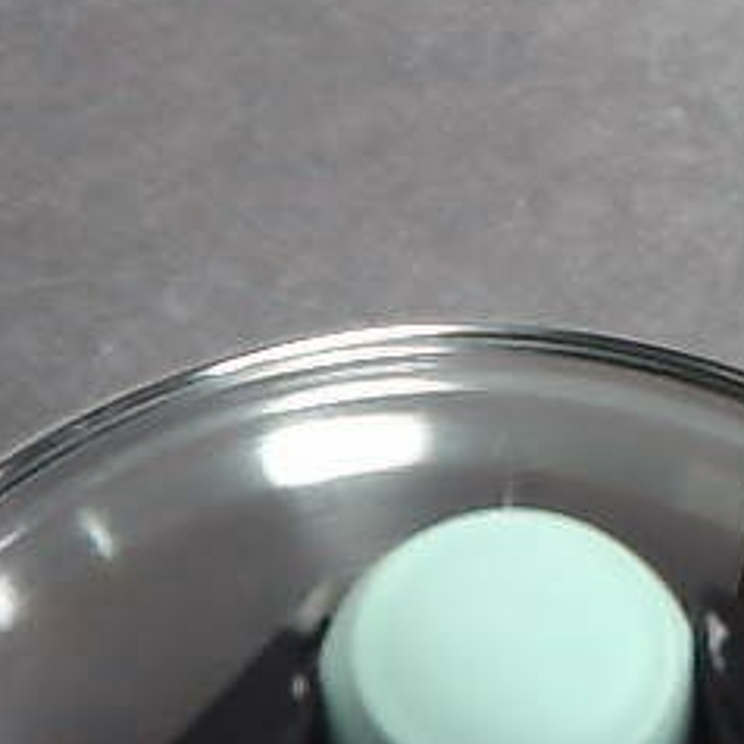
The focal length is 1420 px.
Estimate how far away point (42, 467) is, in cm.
16.3
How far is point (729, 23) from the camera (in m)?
0.523
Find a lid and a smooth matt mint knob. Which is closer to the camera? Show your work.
Lid: pixel (20, 651), depth ≈ 16.0 cm
Smooth matt mint knob: pixel (504, 664), depth ≈ 9.9 cm
Compare the depths: 9.9 < 16.0
Closer to the camera: smooth matt mint knob
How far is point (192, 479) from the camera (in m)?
0.171
